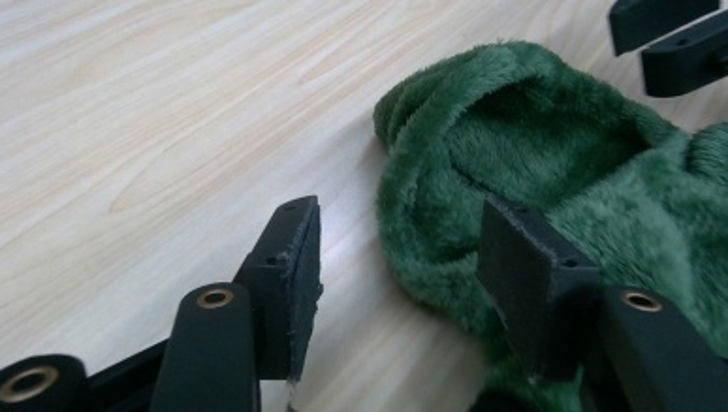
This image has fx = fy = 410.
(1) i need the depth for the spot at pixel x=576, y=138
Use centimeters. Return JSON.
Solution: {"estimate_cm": 16.0}
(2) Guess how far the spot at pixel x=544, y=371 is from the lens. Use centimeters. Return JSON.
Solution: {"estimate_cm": 7.6}
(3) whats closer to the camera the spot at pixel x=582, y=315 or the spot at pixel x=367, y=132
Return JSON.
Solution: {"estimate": "spot at pixel x=582, y=315"}
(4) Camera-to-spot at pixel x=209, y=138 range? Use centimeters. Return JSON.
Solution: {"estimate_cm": 17.7}
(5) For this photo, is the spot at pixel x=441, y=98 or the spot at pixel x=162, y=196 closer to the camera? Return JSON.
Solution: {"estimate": "spot at pixel x=441, y=98"}
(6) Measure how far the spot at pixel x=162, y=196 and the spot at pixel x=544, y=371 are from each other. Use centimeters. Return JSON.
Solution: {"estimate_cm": 14.5}
